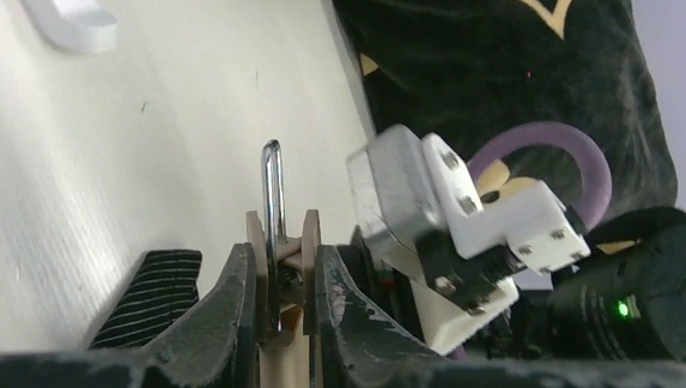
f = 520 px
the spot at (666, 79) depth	0.70 metres
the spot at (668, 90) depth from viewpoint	0.71 metres
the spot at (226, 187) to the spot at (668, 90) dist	0.62 metres
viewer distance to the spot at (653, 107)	0.62 metres
